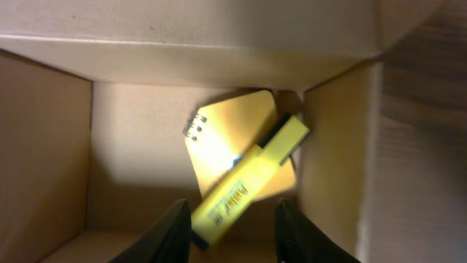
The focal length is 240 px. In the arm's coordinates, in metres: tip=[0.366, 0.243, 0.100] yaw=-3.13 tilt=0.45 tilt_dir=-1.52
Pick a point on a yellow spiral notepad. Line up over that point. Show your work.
Yellow spiral notepad: at (227, 131)
Where the gripper would land: (233, 181)
Offset right in the image ≈ -0.006 m
Offset up in the image ≈ 0.036 m
Image right, in the arm's axes = (cos(yaw), sin(yaw)) = (cos(-3.13), sin(-3.13)) = (-1.000, -0.012)
Image up, in the arm's axes = (-sin(yaw), cos(yaw)) = (0.012, -1.000)
Move = offset right × image right + offset up × image up = -0.006 × (-1.000, -0.012) + 0.036 × (0.012, -1.000) = (0.006, -0.036) m
Goal = tip + move = (0.366, 0.243) + (0.006, -0.036) = (0.372, 0.207) m
Length of the move = √(0.006² + (-0.036)²) = 0.036 m
Lined up before moving (within 0.02 m)? 0.036 ≥ 0.02, so no
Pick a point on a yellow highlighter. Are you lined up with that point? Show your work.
Yellow highlighter: at (248, 182)
Where the gripper would land: (233, 181)
Offset right in the image ≈ 0.010 m
Offset up in the image ≈ 0.000 m
Image right, in the arm's axes = (cos(yaw), sin(yaw)) = (cos(-3.13), sin(-3.13)) = (-1.000, -0.012)
Image up, in the arm's axes = (-sin(yaw), cos(yaw)) = (0.012, -1.000)
Move = offset right × image right + offset up × image up = 0.010 × (-1.000, -0.012) + 0.000 × (0.012, -1.000) = (-0.010, 0.000) m
Goal = tip + move = (0.366, 0.243) + (-0.010, 0.000) = (0.356, 0.243) m
Length of the move = √((-0.010)² + 0.000²) = 0.010 m
Lined up (within 0.02 m)? 0.010 < 0.02, so yes
